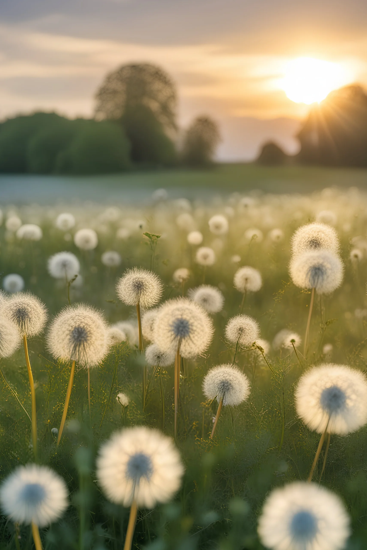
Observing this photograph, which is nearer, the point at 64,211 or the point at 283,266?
the point at 283,266

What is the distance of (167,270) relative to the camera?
551cm

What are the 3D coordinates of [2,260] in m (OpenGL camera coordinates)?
(-2.32, 0.18, -6.00)

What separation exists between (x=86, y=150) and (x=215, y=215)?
13.7 metres

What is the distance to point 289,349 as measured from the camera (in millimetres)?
3485

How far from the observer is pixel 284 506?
47.9 inches

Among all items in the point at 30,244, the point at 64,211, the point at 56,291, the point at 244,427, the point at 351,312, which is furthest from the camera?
the point at 64,211

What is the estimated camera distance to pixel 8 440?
2.34 metres

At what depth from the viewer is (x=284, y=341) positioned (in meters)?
3.63

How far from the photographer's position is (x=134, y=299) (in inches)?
105

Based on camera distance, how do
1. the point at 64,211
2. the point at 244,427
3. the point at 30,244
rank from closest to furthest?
the point at 244,427 → the point at 30,244 → the point at 64,211

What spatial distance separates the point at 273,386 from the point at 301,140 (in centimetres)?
1166

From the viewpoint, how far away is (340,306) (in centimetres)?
449

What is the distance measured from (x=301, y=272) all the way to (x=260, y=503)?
1.33 metres

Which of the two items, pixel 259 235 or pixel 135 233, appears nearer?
pixel 259 235

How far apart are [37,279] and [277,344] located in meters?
3.29

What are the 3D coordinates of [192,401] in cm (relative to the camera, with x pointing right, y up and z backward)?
(6, -79, -288)

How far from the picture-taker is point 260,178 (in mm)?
17361

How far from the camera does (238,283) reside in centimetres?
403

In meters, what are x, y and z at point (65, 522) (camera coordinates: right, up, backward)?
(-0.49, -1.03, -1.92)

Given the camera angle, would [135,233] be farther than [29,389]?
Yes

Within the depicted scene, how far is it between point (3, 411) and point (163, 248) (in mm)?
3806

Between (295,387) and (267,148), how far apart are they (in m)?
18.0
